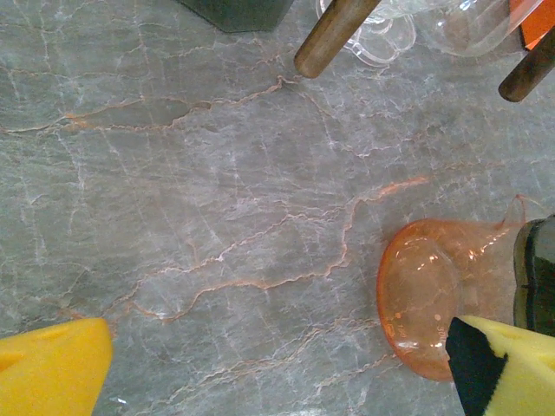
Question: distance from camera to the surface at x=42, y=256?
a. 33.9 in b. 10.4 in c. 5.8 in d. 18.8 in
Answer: c.

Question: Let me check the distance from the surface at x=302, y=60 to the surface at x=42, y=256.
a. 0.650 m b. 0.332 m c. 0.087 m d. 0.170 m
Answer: d.

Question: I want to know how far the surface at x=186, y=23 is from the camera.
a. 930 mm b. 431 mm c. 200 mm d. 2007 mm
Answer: c.

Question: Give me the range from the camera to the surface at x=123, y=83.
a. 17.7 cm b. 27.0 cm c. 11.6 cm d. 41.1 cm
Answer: a.

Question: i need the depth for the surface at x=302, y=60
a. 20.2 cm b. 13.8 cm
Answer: a.

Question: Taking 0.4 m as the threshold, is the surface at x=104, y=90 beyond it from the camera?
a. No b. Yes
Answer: a.

